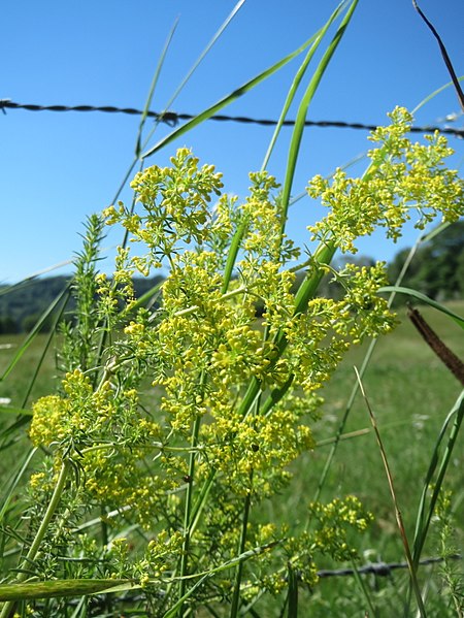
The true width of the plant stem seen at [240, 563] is 0.2 centimeters.
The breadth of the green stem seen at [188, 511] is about 0.3 centimeters.
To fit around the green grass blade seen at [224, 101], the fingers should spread 0.5 centimeters.
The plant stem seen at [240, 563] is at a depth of 56.7 centimeters.
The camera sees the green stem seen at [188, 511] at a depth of 57.1 centimeters.
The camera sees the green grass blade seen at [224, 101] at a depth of 63.7 centimeters.
